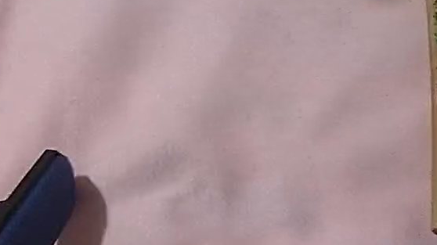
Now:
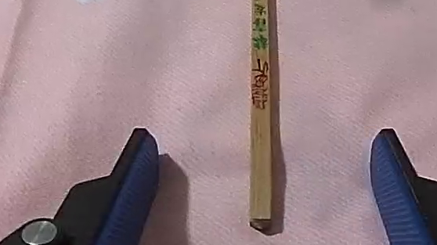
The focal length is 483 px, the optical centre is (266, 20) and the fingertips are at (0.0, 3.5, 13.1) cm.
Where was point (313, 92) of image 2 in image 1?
[294, 91]
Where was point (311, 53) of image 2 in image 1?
[294, 47]
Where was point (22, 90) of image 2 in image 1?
out of view
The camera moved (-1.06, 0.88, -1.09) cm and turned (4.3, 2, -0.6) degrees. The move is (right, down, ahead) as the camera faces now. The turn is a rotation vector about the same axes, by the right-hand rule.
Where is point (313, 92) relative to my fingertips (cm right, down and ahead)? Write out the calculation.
Match in image 1: (294, 91)
Lens distortion: small
Corrected for the turn = (294, 91) rotated by (-4.3, -2, 0.6) degrees = (276, 129)
Disparity in x = 276 - 313 = -37 px
Pixels from centre = 276 - 266 = 10 px
Depth = (focal length * move right - pixels from centre * move ahead) / disparity = (483 * (-1.06) - 10 * (-1.09)) / (-37) = (-511.98 - (-10.9)) / (-37) = -501.08 / (-37) = 13.5 cm
Right of the camera = (x - centre x) * depth / focal length = (313 - 266) * 13.5 / 483 = 1.3 cm
Down from the camera = (y - centre y) * depth / focal length = (92 - 20) * 13.5 / 483 = 2.0 cm
From the fingertips = (right, down, depth) - fingertips = (1.3, 2.0, 13.5) - (0.0, 3.5, 13.1) = (1.3, -1.5, 0.4) cm
Between the fingers? maybe
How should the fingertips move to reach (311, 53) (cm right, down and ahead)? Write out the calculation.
Match in image 1: (294, 47)
Lens distortion: small
Corrected for the turn = (294, 47) rotated by (-4.3, -2, 0.6) degrees = (277, 84)
Disparity in x = 277 - 311 = -34 px
Pixels from centre = 277 - 266 = 11 px
Depth = (focal length * move right - pixels from centre * move ahead) / disparity = (483 * (-1.06) - 11 * (-1.09)) / (-34) = (-511.98 - (-11.99)) / (-34) = -499.99 / (-34) = 14.7 cm
Right of the camera = (x - centre x) * depth / focal length = (311 - 266) * 14.7 / 483 = 1.4 cm
Down from the camera = (y - centre y) * depth / focal length = (53 - 20) * 14.7 / 483 = 1.0 cm
From the fingertips = (right, down, depth) - fingertips = (1.4, 1.0, 14.7) - (0.0, 3.5, 13.1) = (1.4, -2.5, 1.6) cm
Between the fingers? no
